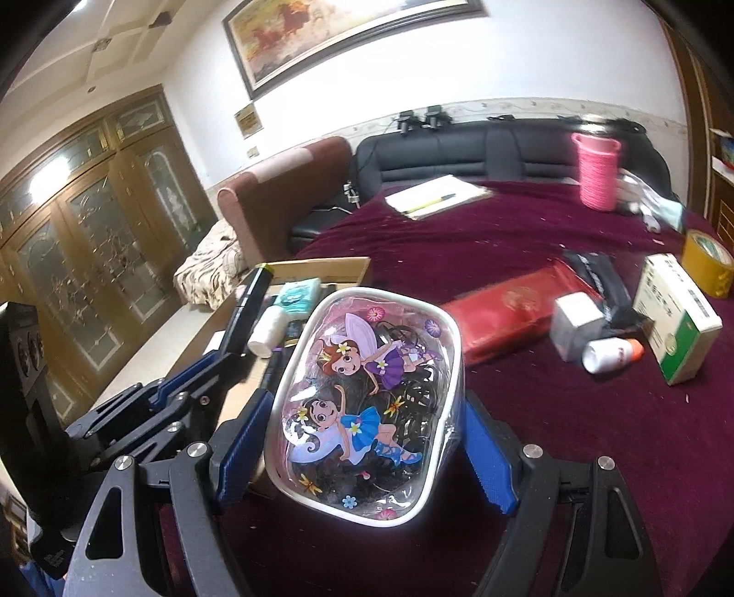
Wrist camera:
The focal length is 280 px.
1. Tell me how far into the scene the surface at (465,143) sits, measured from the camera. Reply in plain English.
The surface at (465,143) has a depth from the camera of 46.4 in.
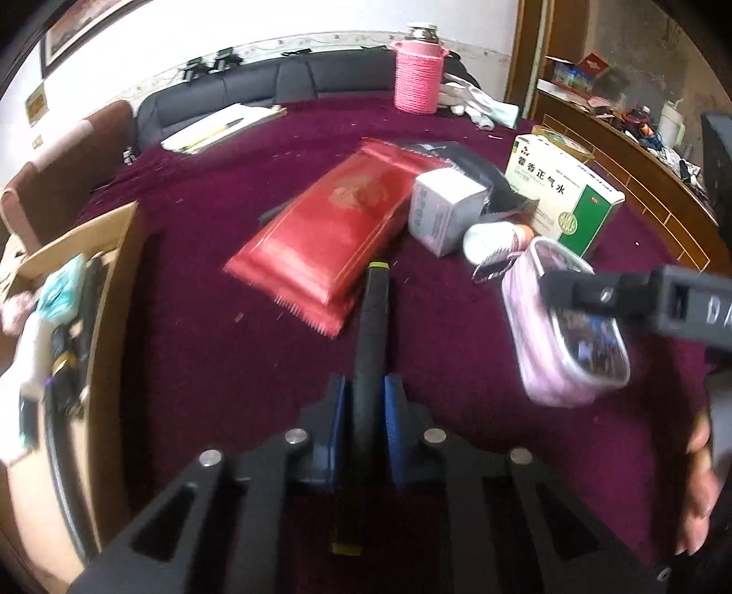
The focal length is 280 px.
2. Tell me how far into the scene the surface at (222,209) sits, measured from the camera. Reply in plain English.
The surface at (222,209) has a depth from the camera of 8.6 in.
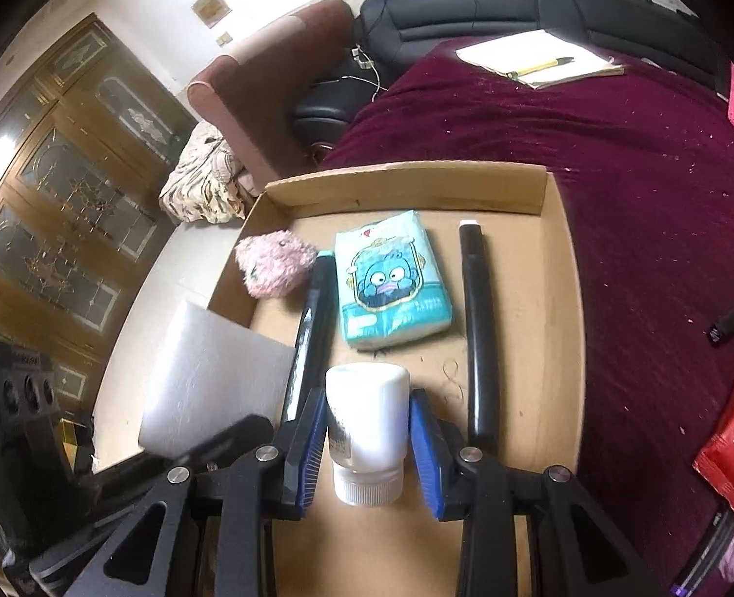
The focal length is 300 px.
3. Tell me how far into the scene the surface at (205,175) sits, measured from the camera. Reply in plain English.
The surface at (205,175) has a depth from the camera of 60.6 in.
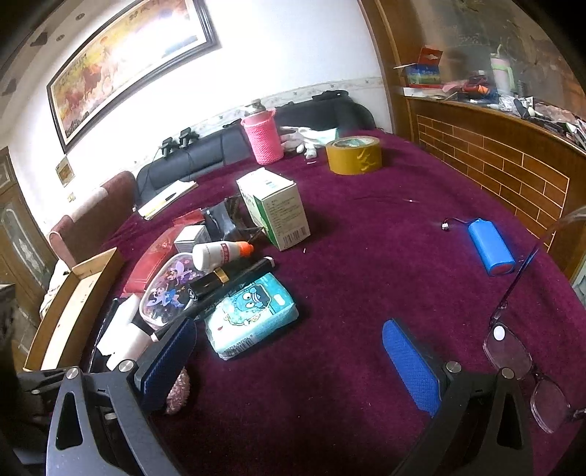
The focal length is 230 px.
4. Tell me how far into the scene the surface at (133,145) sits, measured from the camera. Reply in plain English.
The surface at (133,145) has a depth from the camera of 57.4 in.
